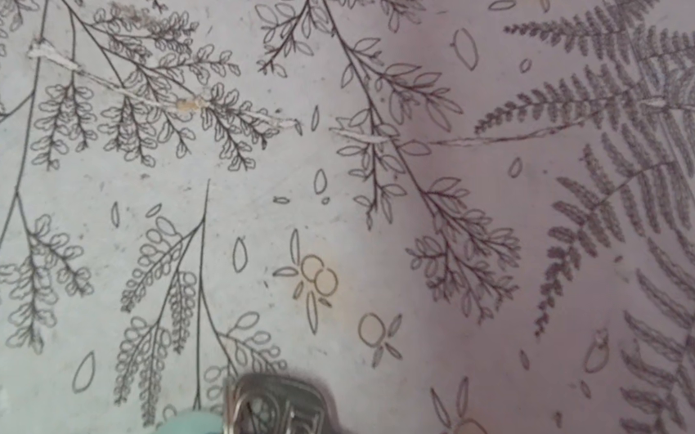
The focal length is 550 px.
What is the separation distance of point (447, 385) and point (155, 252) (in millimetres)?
65

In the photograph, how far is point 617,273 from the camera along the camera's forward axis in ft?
0.458

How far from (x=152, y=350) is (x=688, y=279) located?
11.9cm

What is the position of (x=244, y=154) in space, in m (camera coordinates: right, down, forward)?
(-0.023, -0.013, 0.120)

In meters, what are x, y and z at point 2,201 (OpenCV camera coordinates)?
(-0.071, -0.003, 0.102)

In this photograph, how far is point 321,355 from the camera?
0.380 feet

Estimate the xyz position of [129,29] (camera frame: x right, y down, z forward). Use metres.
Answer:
(-0.051, -0.041, 0.118)

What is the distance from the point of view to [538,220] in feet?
0.449

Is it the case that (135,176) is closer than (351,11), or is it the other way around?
(135,176)

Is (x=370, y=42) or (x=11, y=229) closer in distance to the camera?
(x=11, y=229)

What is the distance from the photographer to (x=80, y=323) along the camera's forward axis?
0.103 metres

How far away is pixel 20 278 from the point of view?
101 millimetres

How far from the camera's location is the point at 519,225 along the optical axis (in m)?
0.135

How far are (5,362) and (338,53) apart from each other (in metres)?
0.095

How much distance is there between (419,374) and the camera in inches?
4.76

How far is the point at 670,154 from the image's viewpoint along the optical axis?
151mm

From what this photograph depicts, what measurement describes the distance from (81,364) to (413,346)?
0.067 metres

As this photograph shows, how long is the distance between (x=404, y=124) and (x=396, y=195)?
0.016 metres

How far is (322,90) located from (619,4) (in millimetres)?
85

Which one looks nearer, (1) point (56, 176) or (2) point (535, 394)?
(1) point (56, 176)

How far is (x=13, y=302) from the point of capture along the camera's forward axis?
0.327 ft
